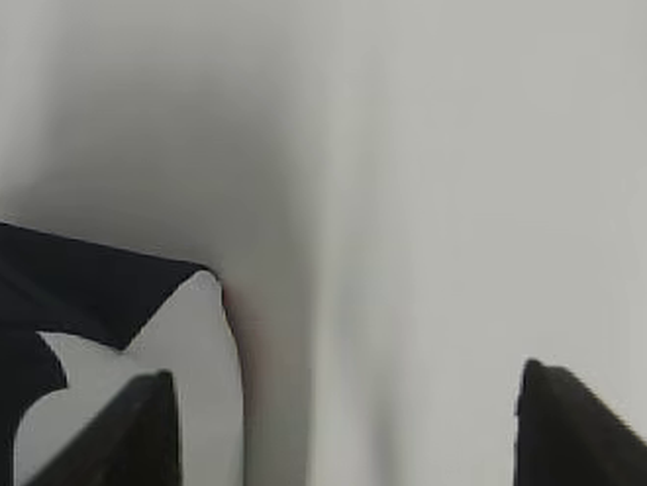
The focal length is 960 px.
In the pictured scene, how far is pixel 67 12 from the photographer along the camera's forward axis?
39.8 cm

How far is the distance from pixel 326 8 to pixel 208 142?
6.8 cm

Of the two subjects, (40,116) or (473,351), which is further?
(40,116)

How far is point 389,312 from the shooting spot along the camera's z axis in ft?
1.034

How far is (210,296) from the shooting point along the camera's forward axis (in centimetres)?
33.3

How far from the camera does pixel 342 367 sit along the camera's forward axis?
1.072 feet

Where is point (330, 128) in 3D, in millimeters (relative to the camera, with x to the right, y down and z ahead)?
(2, -39, 323)

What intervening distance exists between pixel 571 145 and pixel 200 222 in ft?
0.476

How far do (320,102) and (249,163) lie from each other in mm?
37

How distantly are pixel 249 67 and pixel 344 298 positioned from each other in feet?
0.293

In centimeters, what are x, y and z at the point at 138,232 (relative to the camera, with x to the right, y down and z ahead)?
(-7.2, -0.4, 37.9)

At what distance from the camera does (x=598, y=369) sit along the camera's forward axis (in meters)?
0.277

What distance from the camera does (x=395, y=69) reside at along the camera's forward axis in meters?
0.309

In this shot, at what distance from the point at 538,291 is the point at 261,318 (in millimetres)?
105

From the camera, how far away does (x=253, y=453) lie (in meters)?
0.349

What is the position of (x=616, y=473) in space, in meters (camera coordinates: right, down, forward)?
(0.028, 0.022, 0.091)

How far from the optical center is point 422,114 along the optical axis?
30.4 cm

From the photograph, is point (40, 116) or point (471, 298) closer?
point (471, 298)

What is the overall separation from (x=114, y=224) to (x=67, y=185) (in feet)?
0.104

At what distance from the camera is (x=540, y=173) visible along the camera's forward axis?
11.18 inches
